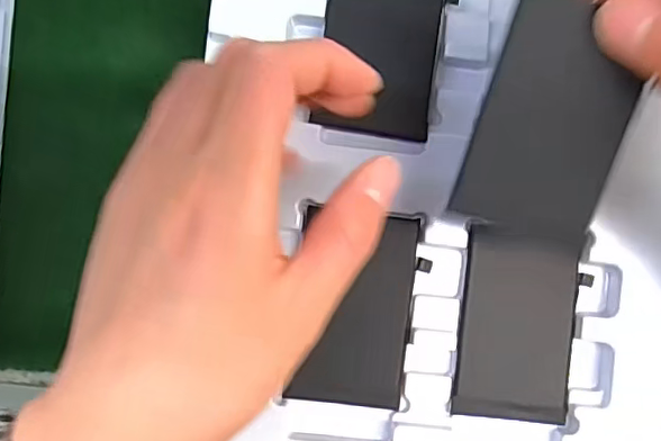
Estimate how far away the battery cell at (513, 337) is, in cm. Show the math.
Endpoints: (526, 236), (507, 418)
True span ≈ 7.8 cm
Apparent span = √((526 - 507)² + (418 - 236)²) = 183 px
Focal length ≈ 630 px
Distance = focal length · true span / apparent span = 630 · 7.8 / 183 = 26.9 cm
